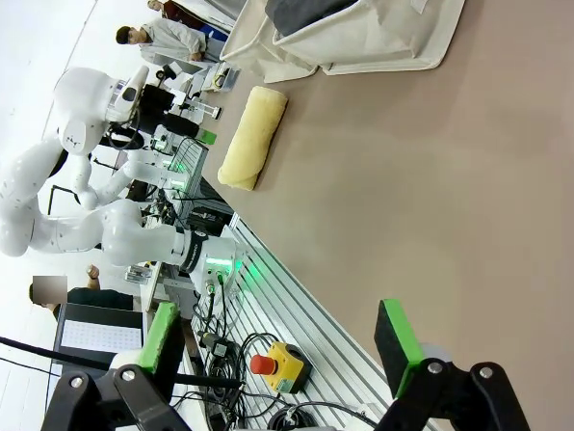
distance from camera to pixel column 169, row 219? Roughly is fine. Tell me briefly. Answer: Along the camera's viewing axis, pixel column 169, row 219 is 215 centimetres out.
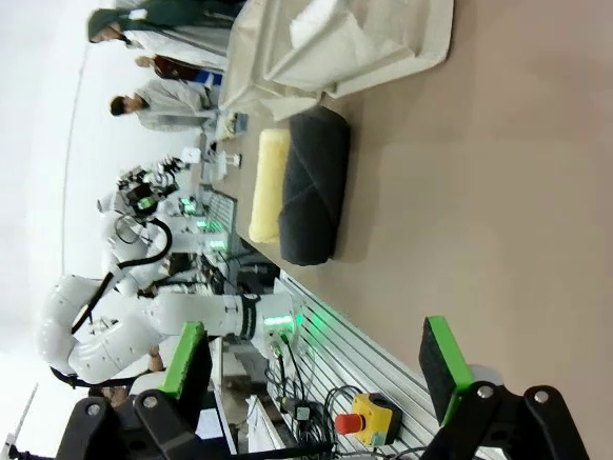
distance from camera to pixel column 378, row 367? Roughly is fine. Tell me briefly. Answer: Along the camera's viewing axis, pixel column 378, row 367 is 67 centimetres out.
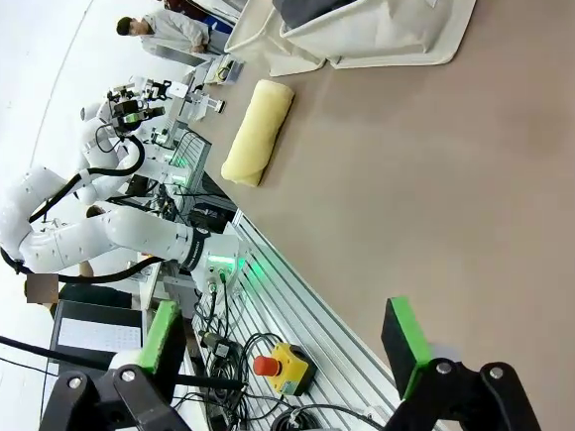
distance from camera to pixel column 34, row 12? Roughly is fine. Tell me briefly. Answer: Along the camera's viewing axis, pixel column 34, row 12 is 353 centimetres out.
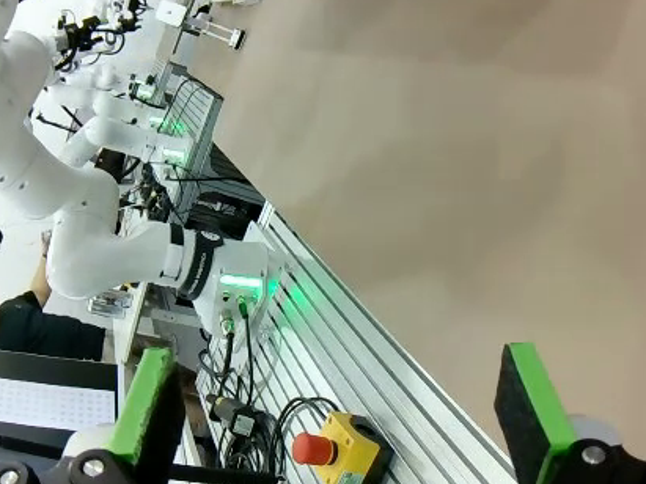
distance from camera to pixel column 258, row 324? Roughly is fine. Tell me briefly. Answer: Along the camera's viewing axis, pixel column 258, row 324 is 104 centimetres out.
